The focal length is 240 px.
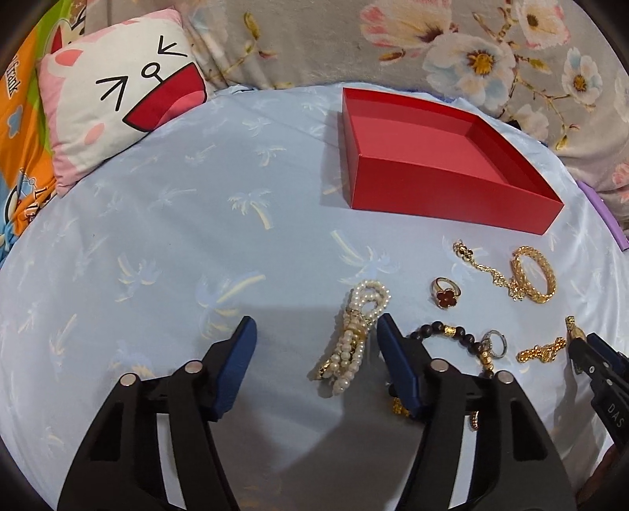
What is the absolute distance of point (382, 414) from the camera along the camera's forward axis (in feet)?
0.313

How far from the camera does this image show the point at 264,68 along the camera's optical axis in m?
0.398

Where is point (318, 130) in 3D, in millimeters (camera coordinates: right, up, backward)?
(4, 164, -288)

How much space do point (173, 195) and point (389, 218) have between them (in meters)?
0.199

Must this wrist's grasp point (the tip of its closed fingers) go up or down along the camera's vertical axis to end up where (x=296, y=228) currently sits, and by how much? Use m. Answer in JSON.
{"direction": "up", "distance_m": 0.054}

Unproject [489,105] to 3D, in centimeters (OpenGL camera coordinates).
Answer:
(40.8, 34.9, -37.1)

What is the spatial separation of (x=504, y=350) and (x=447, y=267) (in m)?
0.074

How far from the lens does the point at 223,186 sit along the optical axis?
0.207 m

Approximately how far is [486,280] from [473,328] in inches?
1.81

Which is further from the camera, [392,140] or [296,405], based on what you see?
[392,140]

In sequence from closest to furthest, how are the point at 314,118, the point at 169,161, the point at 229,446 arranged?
the point at 229,446
the point at 169,161
the point at 314,118

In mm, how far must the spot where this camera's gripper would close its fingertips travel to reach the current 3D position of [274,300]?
25

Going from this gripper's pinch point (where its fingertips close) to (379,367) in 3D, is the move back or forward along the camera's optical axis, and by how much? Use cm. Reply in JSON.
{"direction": "back", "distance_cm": 1.9}

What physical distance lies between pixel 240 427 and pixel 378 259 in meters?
0.130

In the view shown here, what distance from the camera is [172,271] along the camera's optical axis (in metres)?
0.144

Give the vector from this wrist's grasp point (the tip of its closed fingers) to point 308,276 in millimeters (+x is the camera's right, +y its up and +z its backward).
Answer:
(-4, 22, -16)

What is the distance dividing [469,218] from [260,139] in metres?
0.250

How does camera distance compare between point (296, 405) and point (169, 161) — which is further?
point (169, 161)

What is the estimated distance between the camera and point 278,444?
8.5 cm

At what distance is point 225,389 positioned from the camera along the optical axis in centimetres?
7.0

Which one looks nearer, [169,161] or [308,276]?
[308,276]

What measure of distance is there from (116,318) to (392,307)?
17.9cm

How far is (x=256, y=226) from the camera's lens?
17.3cm

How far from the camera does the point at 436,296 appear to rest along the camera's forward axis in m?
0.139

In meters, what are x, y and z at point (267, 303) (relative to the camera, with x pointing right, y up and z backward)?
(-0.027, -0.027, -0.134)

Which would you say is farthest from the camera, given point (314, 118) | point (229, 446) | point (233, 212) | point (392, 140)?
point (314, 118)

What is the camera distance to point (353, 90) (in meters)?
0.299
